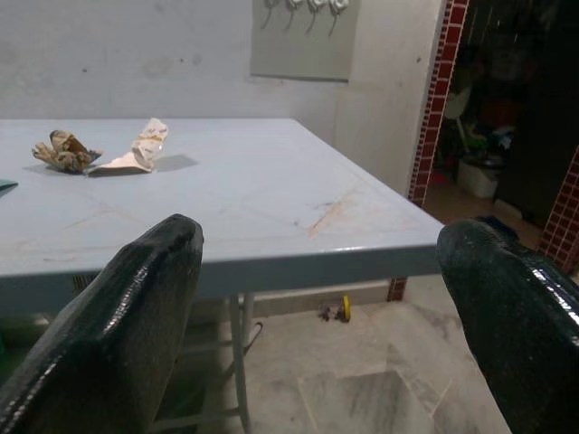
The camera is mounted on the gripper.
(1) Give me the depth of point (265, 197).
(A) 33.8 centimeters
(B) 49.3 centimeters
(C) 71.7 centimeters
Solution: B
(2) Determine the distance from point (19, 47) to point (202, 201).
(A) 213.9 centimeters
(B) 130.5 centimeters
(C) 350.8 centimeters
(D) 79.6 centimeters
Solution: D
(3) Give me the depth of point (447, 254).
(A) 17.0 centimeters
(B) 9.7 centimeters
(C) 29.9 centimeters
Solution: B
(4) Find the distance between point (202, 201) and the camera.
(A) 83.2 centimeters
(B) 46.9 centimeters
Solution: B
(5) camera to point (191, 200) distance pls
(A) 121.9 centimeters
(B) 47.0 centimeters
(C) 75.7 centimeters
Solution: B
